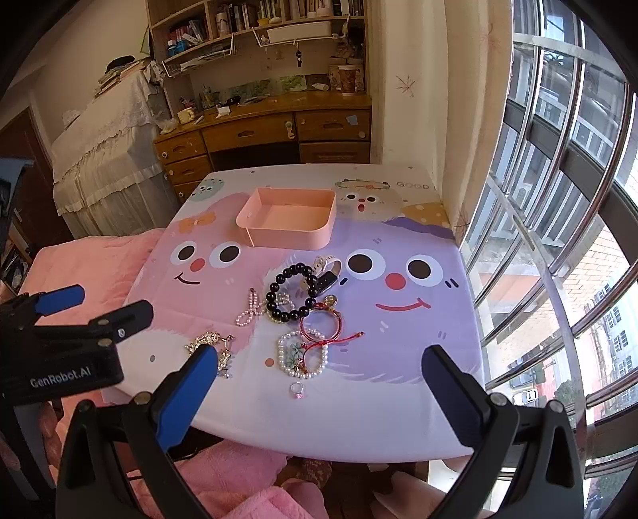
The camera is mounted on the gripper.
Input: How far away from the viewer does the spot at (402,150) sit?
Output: around 58.6 centimetres
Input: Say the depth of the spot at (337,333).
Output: around 33.4 centimetres
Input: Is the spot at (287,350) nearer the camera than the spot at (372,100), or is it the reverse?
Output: the spot at (287,350)
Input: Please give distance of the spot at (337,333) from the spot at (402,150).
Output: around 53.8 centimetres
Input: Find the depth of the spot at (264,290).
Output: around 39.1 centimetres
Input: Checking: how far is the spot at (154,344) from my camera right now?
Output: around 34.1 centimetres
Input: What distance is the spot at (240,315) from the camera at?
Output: around 36.2 centimetres
